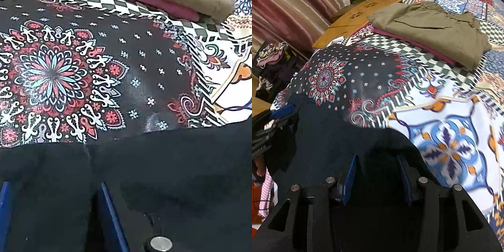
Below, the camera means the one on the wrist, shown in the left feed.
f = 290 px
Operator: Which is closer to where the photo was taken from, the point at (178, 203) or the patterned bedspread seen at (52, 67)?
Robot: the point at (178, 203)
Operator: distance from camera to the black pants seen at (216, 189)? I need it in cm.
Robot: about 16.0 centimeters
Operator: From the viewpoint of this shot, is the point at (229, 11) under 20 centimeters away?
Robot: no
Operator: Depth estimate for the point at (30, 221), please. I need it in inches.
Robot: about 4.5 inches
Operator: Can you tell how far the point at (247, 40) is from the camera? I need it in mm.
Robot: about 329 millimeters
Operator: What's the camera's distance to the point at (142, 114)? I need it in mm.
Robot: about 194 millimeters
